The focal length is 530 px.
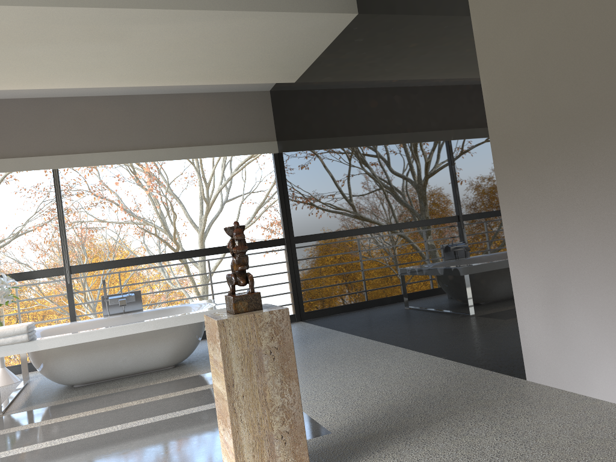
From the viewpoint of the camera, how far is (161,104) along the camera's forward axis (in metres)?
6.44

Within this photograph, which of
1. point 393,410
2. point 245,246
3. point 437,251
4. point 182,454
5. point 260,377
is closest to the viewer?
point 260,377

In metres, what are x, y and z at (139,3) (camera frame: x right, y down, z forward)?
(-1.21, -1.59, 3.83)

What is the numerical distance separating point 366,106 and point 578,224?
2299 millimetres

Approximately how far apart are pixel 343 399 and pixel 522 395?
3.26 feet

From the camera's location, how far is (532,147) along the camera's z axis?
280 centimetres

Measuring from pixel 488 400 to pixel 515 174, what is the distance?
123 centimetres

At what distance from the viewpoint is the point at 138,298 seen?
5673 mm

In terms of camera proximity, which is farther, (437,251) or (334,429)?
(437,251)

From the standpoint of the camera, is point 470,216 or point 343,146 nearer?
point 470,216

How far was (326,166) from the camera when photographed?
5.44 meters

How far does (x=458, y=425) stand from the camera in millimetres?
2502

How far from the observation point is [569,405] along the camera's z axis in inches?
101

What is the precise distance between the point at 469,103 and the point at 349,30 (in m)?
1.79

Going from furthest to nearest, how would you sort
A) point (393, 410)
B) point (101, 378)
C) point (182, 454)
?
1. point (101, 378)
2. point (393, 410)
3. point (182, 454)

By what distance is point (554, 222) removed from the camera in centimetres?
272

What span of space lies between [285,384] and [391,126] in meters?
2.58

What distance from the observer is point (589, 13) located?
7.85 ft

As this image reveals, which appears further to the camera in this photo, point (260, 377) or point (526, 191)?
point (526, 191)

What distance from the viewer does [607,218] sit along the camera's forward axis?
243cm

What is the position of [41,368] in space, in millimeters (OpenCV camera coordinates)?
(-2233, 1195, 4465)

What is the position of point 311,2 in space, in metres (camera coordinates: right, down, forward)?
(0.03, -1.79, 4.29)

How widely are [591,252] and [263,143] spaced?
483 centimetres
